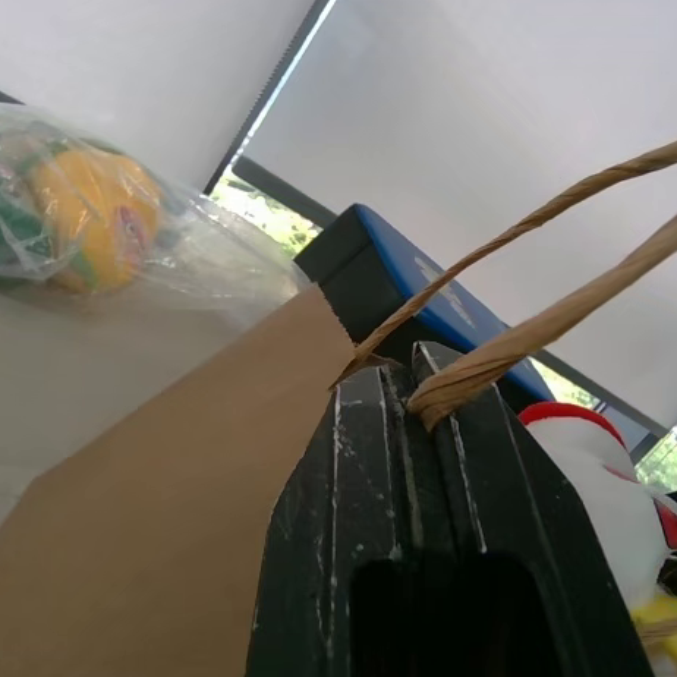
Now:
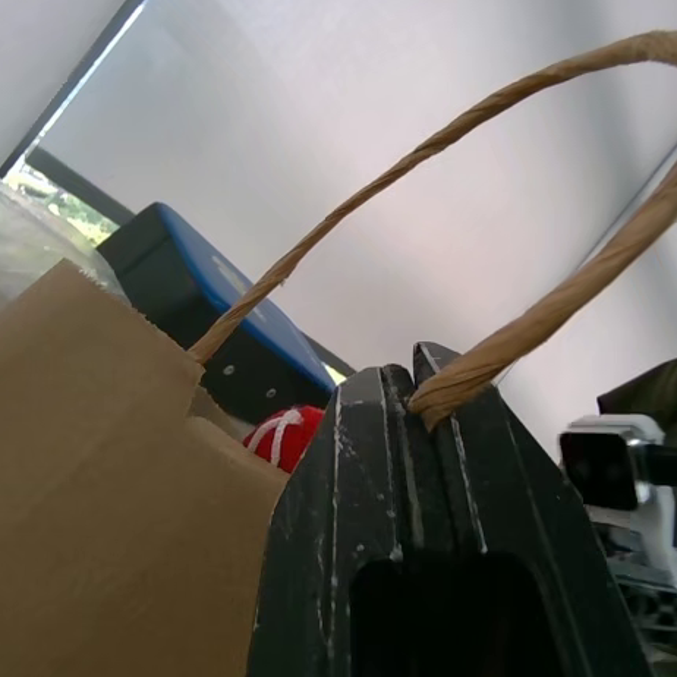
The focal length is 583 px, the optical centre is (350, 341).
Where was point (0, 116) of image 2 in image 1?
[209, 131]
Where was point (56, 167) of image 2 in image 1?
[260, 174]
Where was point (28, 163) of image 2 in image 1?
[234, 173]
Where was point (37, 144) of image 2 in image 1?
[241, 153]
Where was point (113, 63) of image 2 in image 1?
[309, 61]
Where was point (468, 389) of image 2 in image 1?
on the gripper
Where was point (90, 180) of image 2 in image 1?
[291, 184]
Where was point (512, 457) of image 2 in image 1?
on the gripper
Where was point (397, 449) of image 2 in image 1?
on the gripper
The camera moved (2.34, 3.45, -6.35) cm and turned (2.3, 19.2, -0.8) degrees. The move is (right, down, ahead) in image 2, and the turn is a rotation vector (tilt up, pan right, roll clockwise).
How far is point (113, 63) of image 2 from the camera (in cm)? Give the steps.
Same point in image 1: (309, 61)
Lens distortion: small
With the camera's turn undone = (309, 61) rotated by (-2.3, -19.2, 0.8) degrees = (107, 66)
Shift in x = 107 − 113 = -6 px, too small to triangulate
Depth by eye ≈ 76.8 cm
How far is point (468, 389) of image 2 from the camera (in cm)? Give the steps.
Same point in image 1: it moves with the camera, so can't triangulate
Depth by eye ≈ 6.9 cm
